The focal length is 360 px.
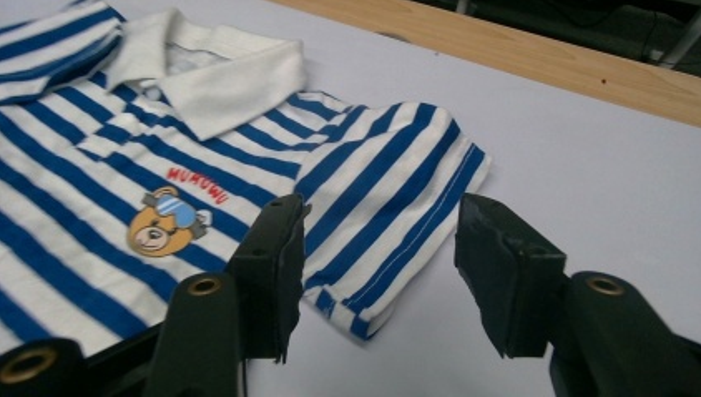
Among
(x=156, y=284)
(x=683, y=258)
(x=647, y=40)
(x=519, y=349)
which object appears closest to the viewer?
(x=519, y=349)

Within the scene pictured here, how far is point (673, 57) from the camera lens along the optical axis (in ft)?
4.075

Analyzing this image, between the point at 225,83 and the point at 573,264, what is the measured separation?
19.8cm

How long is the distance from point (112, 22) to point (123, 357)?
0.810ft

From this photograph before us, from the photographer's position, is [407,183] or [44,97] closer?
[407,183]

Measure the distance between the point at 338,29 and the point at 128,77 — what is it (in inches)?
5.77

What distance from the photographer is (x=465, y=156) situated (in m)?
0.184

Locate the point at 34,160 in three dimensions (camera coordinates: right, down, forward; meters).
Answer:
(-0.164, -0.020, 0.185)

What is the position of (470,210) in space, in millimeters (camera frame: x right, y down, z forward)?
(29, 3, 87)

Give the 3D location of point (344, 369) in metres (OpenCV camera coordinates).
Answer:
(-0.002, 0.064, 0.134)

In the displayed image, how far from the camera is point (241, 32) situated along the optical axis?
236 mm

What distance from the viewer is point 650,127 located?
21.4cm

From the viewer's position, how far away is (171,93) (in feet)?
0.639

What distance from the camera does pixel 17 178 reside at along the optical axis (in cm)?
17.4

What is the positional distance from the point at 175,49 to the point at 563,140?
0.248 metres

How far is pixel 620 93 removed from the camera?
10.41 inches

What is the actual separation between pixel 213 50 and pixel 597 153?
238mm

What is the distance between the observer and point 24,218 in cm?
15.7

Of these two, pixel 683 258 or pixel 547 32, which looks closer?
pixel 683 258

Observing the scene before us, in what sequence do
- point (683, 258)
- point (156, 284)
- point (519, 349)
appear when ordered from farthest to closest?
point (683, 258) > point (156, 284) > point (519, 349)

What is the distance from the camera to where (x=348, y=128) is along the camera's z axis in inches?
7.53

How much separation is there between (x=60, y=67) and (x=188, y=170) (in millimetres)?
121

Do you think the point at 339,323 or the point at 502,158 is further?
the point at 502,158
